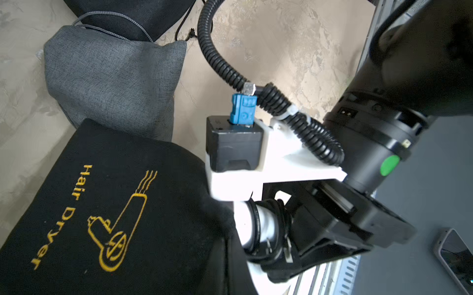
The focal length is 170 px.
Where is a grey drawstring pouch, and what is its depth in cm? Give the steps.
Position in the image: (112, 78)
Edges: (45, 62), (177, 82)
Span in the image = √((177 − 45)² + (82 − 62)²) = 134 px
Physical span ≈ 18.0 cm
Distance = focal length × physical span / span in the image = 170 × 18.0 / 134 = 22.8 cm
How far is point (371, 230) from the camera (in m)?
0.098
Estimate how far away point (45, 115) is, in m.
0.266
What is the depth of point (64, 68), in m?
0.222
